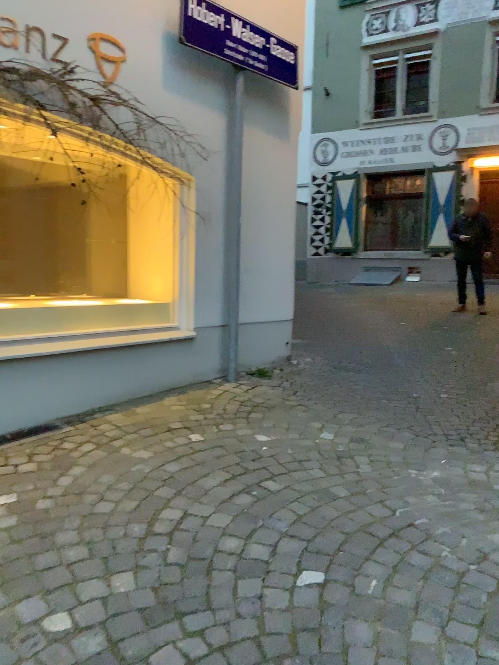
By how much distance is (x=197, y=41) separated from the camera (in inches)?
148

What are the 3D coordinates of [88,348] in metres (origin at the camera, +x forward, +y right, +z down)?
(3.50, -1.02, 0.15)

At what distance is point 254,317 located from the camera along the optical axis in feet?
15.5

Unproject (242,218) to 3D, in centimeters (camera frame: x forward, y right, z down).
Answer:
(447, -5, -87)

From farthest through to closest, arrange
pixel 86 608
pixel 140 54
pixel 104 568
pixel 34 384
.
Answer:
pixel 140 54 → pixel 34 384 → pixel 104 568 → pixel 86 608

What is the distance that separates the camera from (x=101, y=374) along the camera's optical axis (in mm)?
3596

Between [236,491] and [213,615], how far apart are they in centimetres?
81

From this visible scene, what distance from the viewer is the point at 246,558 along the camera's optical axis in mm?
2023

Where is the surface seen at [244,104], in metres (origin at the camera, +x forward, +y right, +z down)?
(4.38, -0.03, -1.76)

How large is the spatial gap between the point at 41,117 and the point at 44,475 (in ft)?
6.41

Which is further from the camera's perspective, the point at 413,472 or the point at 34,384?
the point at 34,384

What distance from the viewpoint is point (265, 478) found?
2.68 metres

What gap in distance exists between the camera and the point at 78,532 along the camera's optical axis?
7.02 ft

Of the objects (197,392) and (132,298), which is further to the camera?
(132,298)

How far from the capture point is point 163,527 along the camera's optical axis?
2.20 metres

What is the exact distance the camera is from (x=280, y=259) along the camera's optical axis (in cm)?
498

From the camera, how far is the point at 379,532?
87.6 inches

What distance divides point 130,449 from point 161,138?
2.02 m

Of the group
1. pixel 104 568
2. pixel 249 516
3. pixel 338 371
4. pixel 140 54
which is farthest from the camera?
pixel 338 371

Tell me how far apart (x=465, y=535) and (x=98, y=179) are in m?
2.78

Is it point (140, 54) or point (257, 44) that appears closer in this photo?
point (140, 54)

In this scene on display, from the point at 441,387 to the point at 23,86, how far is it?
3.59 m

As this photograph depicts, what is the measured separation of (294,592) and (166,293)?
289 cm
